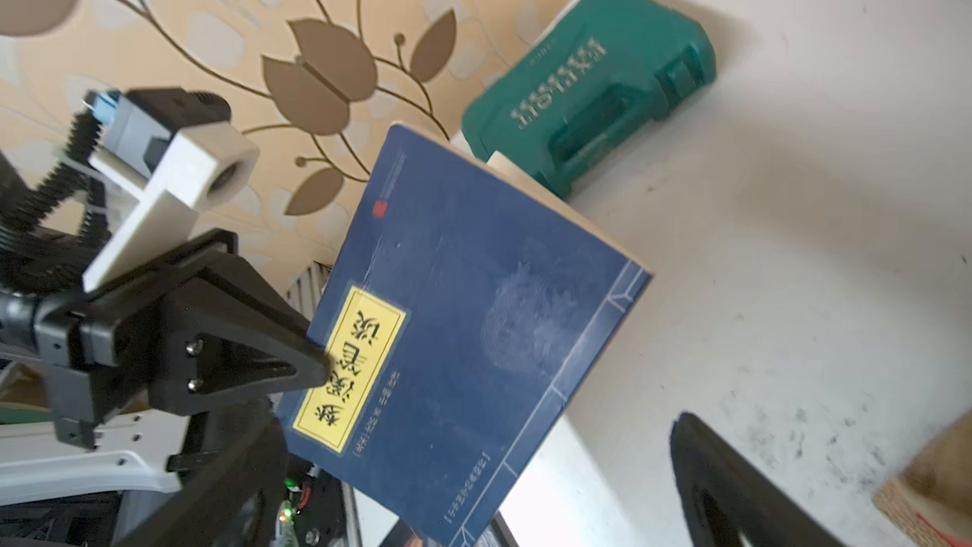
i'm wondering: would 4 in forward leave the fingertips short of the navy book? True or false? false
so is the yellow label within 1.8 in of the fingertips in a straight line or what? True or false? false
